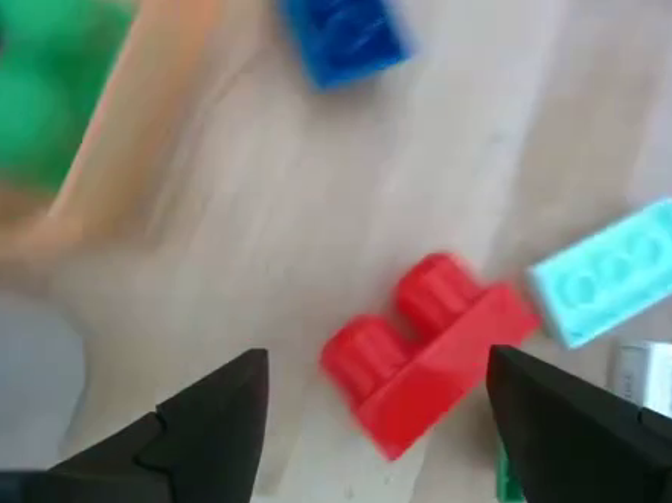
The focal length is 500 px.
Please report the distance between the fingertips and the red brick at (x=425, y=351).
(A) 18 mm (B) 37 mm
Answer: B
What left-right shift would put the TCP in line with the teal brick at (x=616, y=272)?
(A) right: 92 mm (B) left: 92 mm
Answer: A
How far is the teal brick at (x=616, y=272) beyond where the jaws currently end, along the gripper axis?
(A) 117 mm (B) 70 mm
Answer: B
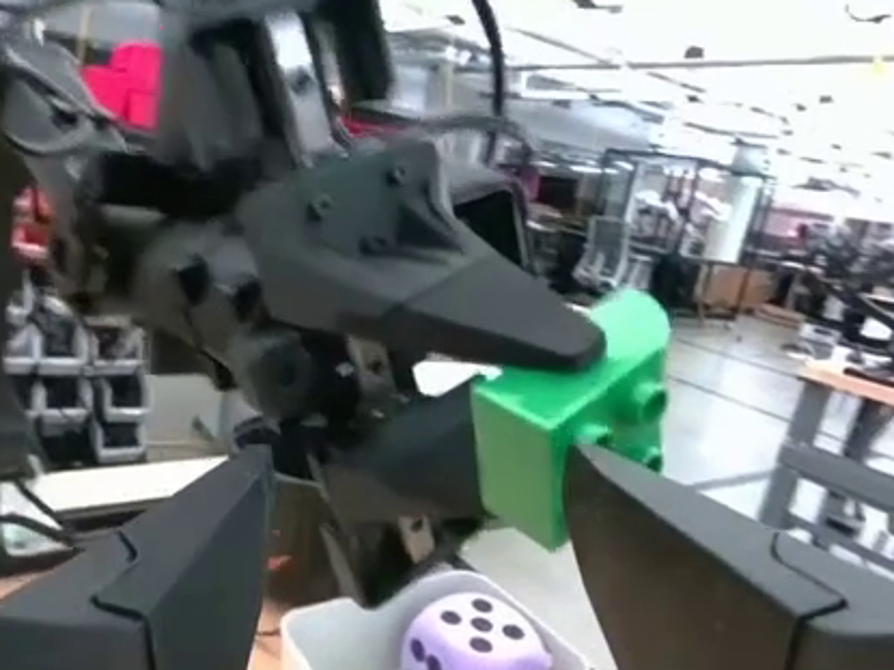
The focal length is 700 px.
Please report the distance between the fingertips and the purple dice at (x=475, y=655).
(A) 425 mm (B) 227 mm (C) 121 mm
Answer: A
